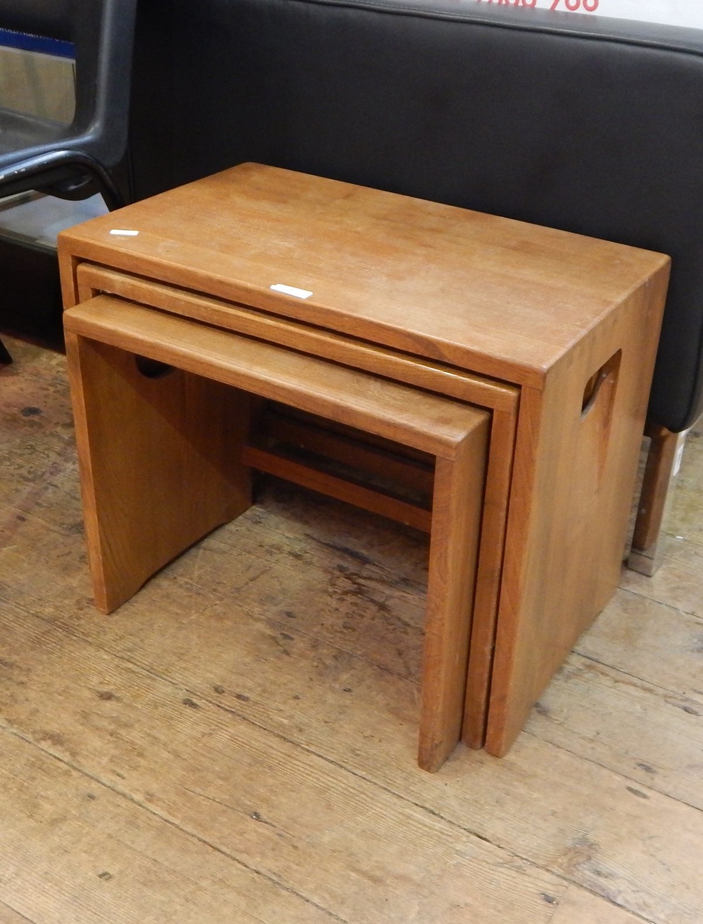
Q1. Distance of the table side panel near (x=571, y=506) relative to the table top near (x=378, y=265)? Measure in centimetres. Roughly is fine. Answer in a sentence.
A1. The Euclidean distance from the table top near (x=378, y=265) to the table side panel near (x=571, y=506) measures 32 centimetres.

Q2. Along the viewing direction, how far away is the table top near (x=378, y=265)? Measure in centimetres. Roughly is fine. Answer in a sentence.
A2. The estimated depth of the table top near (x=378, y=265) from the camera is 159 centimetres.

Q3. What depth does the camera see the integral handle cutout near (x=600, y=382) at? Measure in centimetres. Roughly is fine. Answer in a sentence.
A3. The integral handle cutout near (x=600, y=382) appears at a camera distance of 159 centimetres.

